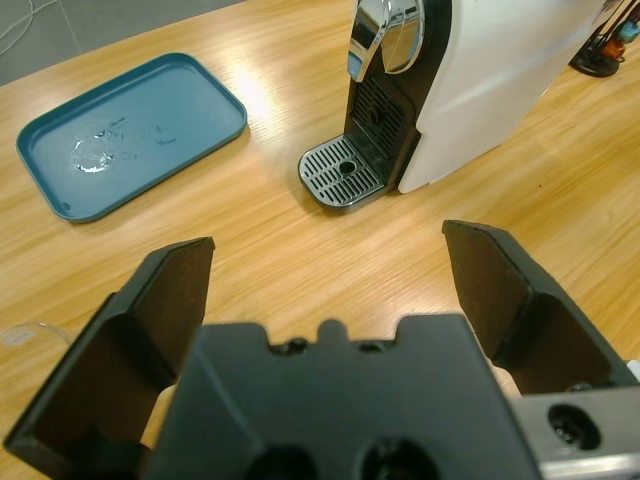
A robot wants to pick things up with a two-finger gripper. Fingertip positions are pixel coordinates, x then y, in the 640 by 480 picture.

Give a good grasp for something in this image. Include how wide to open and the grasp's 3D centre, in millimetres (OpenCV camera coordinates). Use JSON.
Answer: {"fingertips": [[110, 76], [127, 96]], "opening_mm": 48, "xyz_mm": [-270, -225, 380]}

